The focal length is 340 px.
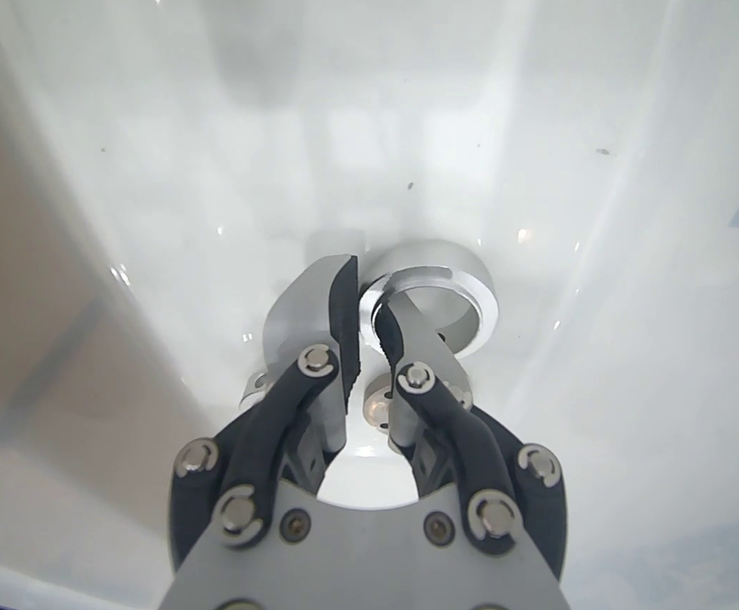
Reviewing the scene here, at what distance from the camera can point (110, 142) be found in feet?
0.307

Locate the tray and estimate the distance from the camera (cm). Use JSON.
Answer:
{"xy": [419, 87], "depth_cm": 8.3}

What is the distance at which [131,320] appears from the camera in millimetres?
140

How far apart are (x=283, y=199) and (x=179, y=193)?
3.3 centimetres

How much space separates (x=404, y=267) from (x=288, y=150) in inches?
1.97

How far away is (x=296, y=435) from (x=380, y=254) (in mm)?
64

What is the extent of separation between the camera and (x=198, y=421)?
19.6cm

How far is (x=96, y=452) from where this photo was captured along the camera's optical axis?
12.6 cm

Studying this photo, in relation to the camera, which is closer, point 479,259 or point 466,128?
point 466,128

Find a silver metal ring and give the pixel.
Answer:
[431, 297]

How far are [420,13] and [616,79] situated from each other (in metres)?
0.052

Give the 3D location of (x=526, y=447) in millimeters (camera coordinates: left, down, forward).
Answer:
(-35, 32, 76)

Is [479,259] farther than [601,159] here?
Yes

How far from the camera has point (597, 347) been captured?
0.478 ft

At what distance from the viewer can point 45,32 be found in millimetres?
74

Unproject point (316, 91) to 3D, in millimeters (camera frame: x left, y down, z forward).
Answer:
(14, -55, 84)

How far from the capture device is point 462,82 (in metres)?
0.082

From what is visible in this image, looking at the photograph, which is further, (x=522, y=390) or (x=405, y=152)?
(x=522, y=390)

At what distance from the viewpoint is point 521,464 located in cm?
7.3
